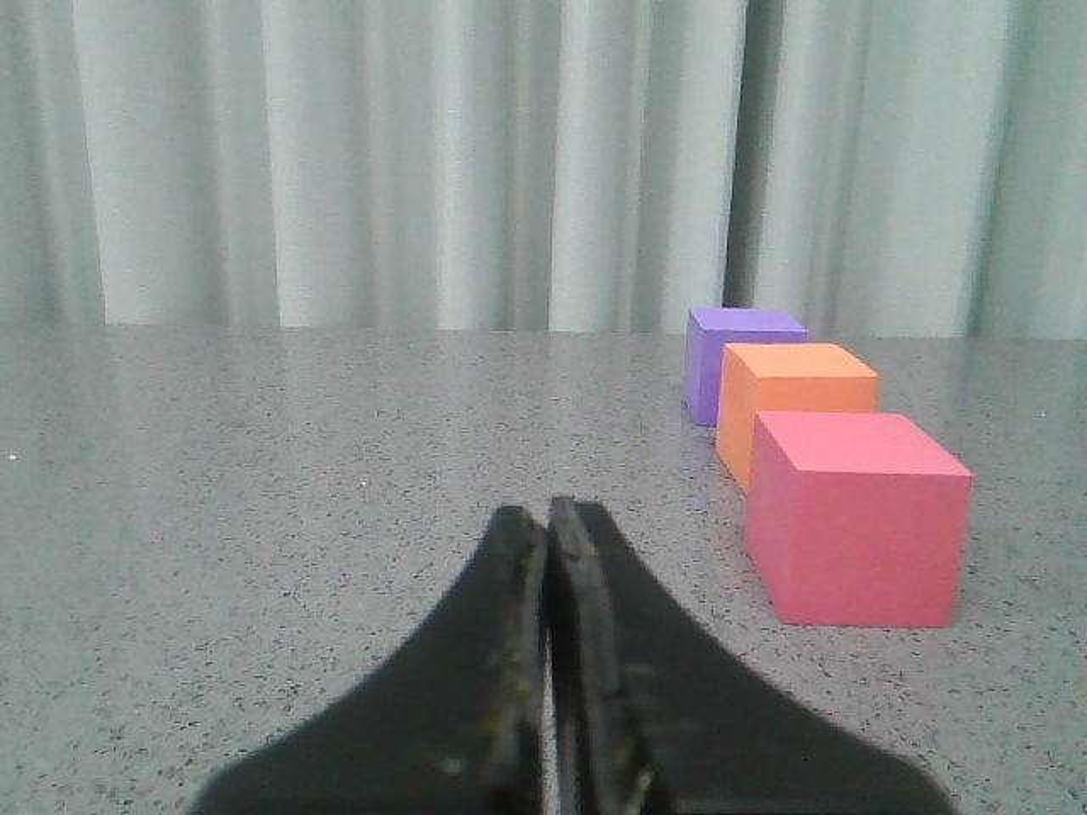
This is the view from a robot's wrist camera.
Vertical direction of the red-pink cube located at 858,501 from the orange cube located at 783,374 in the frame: down
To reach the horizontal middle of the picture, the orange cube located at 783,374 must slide left.
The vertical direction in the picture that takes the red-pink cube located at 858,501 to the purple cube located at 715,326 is up.
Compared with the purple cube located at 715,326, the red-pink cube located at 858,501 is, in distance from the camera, closer.
